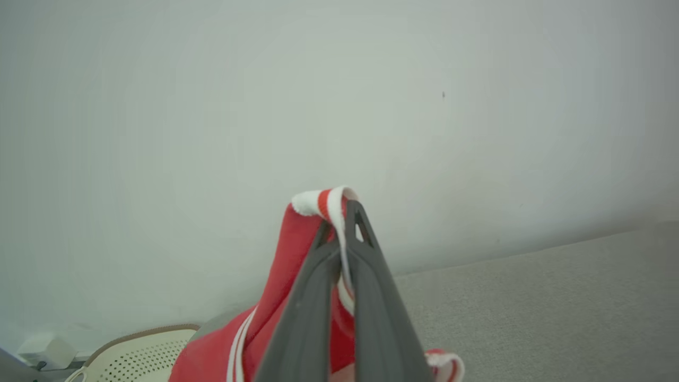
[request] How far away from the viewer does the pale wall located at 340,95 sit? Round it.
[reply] Maybe 36 centimeters.
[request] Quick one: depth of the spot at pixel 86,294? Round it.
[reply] 46 centimeters, roughly.
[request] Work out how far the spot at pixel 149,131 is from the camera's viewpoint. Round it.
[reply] Approximately 35 centimeters.
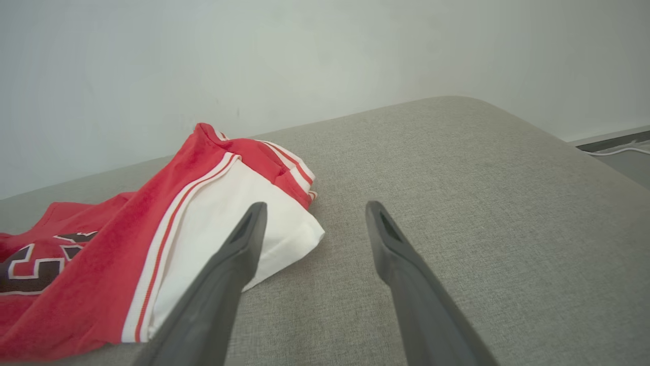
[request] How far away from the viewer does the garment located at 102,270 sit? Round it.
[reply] Maybe 16 centimeters.
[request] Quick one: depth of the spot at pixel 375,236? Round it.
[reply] 9 centimeters, roughly.
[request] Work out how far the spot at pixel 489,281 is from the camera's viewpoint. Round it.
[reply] Approximately 16 centimeters.
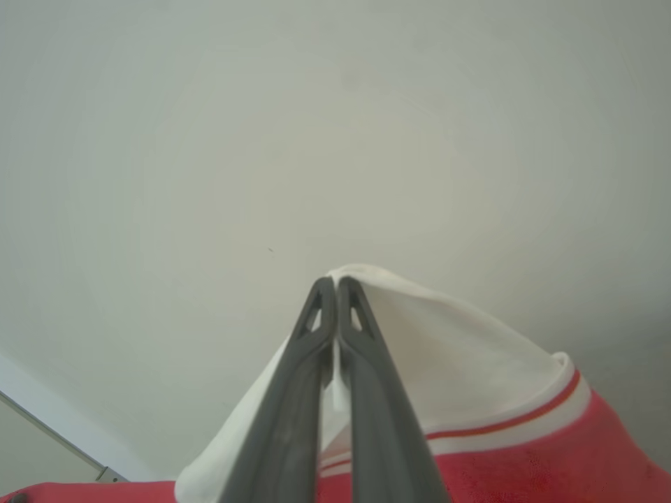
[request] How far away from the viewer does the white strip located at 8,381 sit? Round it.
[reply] Maybe 79 centimeters.
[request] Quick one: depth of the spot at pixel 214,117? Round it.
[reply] 38 centimeters, roughly.
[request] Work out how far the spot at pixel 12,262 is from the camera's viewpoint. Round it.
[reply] Approximately 62 centimeters.
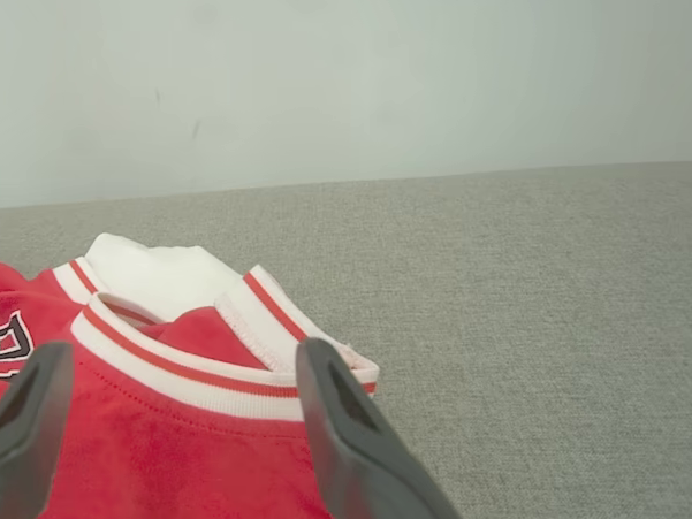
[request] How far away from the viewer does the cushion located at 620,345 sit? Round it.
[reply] Maybe 26 centimeters.
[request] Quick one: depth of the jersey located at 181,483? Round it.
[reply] 16 centimeters, roughly.
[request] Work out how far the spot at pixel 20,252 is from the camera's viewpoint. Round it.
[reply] Approximately 32 centimeters.
